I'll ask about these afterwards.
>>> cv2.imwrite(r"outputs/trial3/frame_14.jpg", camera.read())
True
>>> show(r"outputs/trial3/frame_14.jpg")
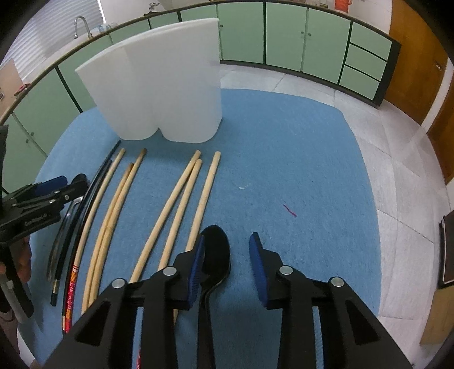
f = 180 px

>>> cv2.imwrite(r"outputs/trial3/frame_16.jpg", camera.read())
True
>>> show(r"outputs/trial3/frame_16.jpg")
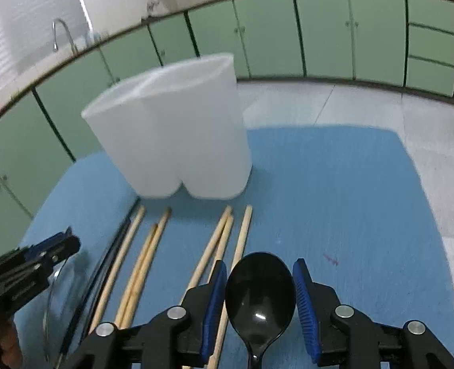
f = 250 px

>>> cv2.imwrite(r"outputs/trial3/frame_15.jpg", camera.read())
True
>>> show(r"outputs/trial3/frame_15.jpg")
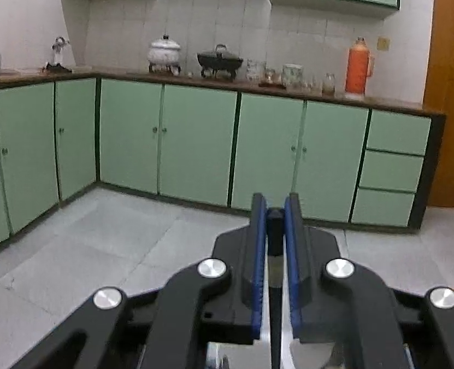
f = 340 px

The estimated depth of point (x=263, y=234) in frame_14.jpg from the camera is 12.8 centimeters.
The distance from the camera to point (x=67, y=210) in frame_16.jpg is 32.3 centimeters.
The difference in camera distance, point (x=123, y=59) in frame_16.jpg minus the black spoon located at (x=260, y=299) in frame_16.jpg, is 128.1 centimeters.
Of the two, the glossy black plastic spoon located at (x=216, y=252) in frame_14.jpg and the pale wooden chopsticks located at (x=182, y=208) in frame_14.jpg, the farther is the pale wooden chopsticks.
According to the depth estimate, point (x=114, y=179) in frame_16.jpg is 33.5 centimeters from the camera.
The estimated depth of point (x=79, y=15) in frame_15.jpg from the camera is 229.4 centimeters.
